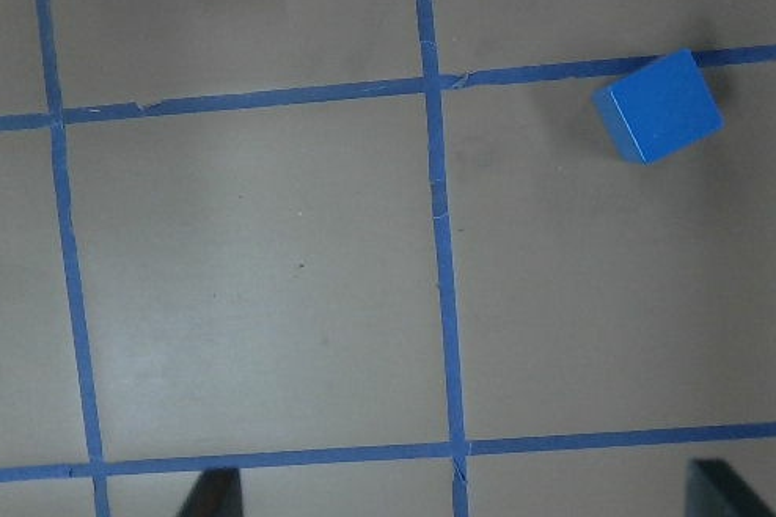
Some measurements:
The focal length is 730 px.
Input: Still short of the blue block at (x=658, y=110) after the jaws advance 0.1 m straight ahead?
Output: Yes.
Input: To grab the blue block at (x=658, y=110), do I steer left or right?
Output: Right.
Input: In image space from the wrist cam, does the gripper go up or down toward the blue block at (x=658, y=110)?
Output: Up.
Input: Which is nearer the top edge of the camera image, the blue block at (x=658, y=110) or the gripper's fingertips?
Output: The blue block at (x=658, y=110).
